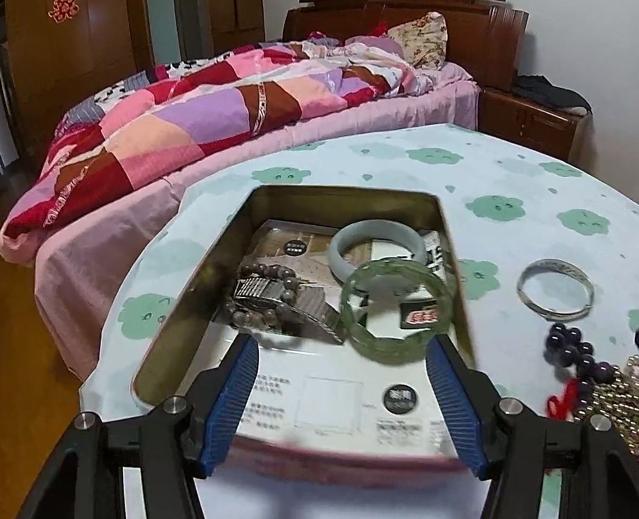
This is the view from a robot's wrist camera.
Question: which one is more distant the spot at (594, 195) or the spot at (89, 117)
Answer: spot at (89, 117)

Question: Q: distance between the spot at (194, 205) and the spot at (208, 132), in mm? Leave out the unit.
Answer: 573

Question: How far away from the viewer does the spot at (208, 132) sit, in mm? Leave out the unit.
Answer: 798

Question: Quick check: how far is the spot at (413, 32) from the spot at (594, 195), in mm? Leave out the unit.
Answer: 1661

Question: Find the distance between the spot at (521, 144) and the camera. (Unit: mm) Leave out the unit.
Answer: 1319

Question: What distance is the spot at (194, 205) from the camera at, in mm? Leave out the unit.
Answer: 326

